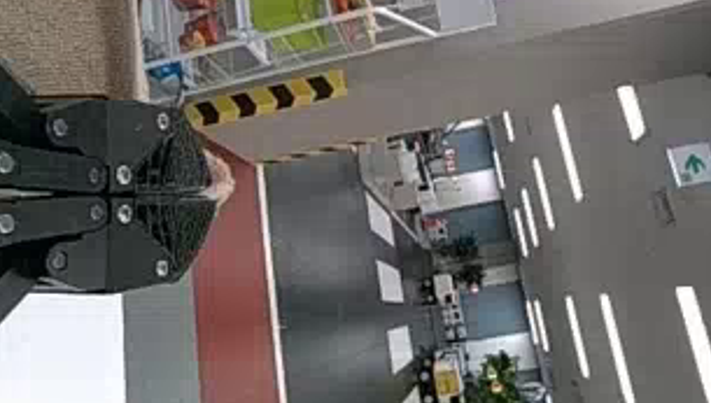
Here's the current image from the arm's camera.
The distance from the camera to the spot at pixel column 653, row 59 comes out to 2.45 meters.
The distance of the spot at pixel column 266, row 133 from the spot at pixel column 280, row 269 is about 1.08 meters.
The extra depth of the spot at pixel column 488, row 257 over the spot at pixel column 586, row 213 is 6.48 meters.
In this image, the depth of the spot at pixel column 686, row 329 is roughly 3.75 meters.
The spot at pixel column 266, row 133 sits 2.76 meters from the camera.
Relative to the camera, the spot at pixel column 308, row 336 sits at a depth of 3.72 meters.
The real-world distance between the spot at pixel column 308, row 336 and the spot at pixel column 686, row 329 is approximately 2.88 meters.
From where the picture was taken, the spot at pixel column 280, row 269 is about 3.46 meters away.
